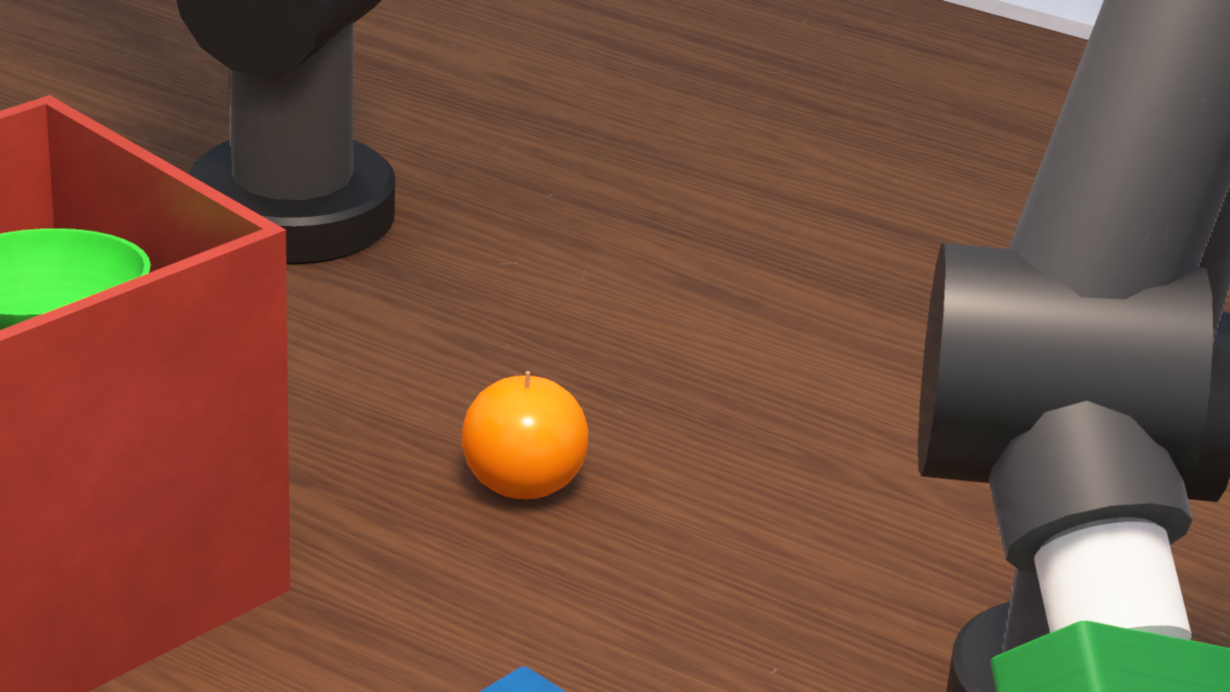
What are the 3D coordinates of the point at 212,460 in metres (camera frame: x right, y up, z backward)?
(-0.203, -0.058, -1.284)

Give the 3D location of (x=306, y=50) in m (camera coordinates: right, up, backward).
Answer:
(-0.194, 0.185, -1.593)

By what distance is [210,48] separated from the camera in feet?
5.316

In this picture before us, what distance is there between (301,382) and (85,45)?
523 millimetres

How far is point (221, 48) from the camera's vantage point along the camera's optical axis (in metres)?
1.617

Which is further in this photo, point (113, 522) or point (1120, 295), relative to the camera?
point (113, 522)

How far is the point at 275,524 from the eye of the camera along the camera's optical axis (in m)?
1.338

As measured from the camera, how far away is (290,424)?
1.509 metres

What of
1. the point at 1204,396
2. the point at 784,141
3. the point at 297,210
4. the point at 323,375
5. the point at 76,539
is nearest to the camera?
the point at 1204,396

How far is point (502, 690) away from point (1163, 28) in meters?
0.534

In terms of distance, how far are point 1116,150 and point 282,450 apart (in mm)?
535

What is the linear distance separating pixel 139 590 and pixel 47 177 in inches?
9.76

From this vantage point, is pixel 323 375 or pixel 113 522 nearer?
pixel 113 522

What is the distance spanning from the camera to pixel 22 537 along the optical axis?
1209 mm

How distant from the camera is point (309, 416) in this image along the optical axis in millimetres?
1518

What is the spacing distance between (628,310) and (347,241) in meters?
0.194

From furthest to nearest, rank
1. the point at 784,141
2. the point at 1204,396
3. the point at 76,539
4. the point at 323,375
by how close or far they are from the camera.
the point at 784,141 → the point at 323,375 → the point at 76,539 → the point at 1204,396

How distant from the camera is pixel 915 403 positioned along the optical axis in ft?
5.146

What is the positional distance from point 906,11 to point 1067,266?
118.3 cm

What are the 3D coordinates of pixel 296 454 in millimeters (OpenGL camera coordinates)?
(-186, -63, -1482)

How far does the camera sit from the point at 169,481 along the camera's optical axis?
1.267m

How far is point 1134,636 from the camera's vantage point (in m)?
0.896
